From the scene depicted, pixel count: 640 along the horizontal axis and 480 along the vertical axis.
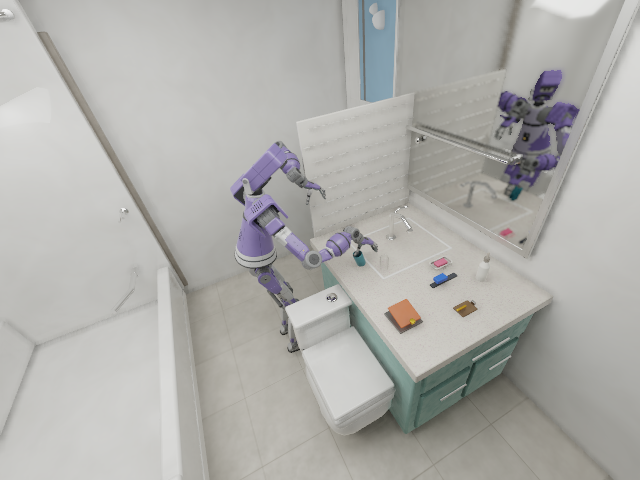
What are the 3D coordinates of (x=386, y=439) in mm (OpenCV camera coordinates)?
(410, 1231, 1790)

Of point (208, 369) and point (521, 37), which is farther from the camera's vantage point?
point (208, 369)

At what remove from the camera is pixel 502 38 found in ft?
4.111

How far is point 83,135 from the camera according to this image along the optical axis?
1.857 m

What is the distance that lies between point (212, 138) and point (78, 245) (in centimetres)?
128.8

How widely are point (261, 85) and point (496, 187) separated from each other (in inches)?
72.15

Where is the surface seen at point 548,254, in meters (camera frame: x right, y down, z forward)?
(1.126, 0.071, 1.430)

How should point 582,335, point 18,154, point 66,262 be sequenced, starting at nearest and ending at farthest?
1. point 582,335
2. point 18,154
3. point 66,262

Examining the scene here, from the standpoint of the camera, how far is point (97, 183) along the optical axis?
2026 mm

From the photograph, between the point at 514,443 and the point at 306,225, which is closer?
the point at 514,443

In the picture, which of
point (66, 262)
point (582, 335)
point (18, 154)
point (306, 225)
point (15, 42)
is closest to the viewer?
point (582, 335)

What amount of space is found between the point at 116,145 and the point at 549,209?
267.0 cm

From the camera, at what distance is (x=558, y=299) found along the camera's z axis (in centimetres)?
146.4

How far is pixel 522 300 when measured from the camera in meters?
1.482

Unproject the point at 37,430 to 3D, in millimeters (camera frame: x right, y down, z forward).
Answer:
(-1845, 1244, 1894)

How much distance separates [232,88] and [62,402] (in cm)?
255.6

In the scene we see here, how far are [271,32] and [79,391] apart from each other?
9.643ft

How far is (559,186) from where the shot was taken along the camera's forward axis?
1257 mm

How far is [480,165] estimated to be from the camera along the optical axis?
157.2cm

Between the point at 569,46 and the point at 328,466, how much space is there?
2315mm

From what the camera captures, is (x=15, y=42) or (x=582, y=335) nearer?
(x=582, y=335)

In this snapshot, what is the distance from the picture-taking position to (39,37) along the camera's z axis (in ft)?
5.217

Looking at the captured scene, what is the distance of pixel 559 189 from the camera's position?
128.2 centimetres
